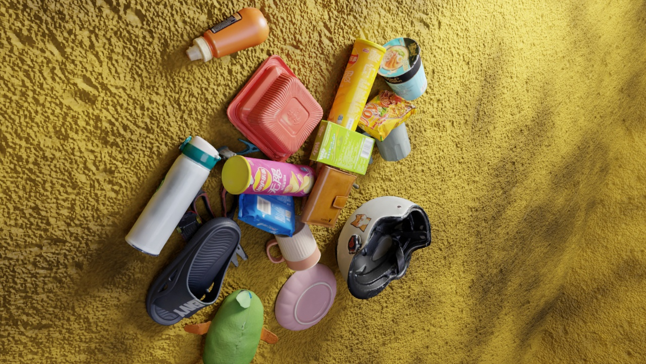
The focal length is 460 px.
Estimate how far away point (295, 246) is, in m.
1.024
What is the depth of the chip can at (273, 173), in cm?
91.9
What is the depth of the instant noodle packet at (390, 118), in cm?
107.2
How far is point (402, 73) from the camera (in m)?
1.029
